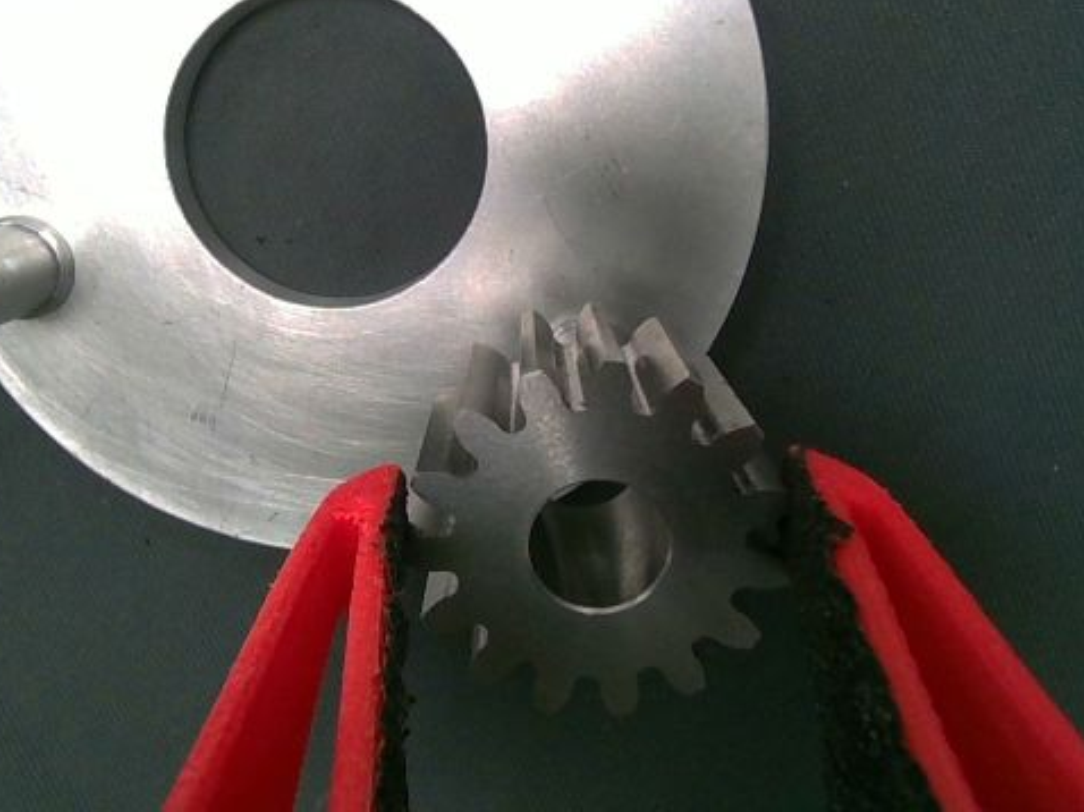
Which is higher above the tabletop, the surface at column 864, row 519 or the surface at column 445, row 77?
surface at column 864, row 519
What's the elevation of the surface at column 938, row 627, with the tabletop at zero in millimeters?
75
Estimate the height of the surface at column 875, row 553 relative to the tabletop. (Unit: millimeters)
66
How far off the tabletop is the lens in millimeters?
142
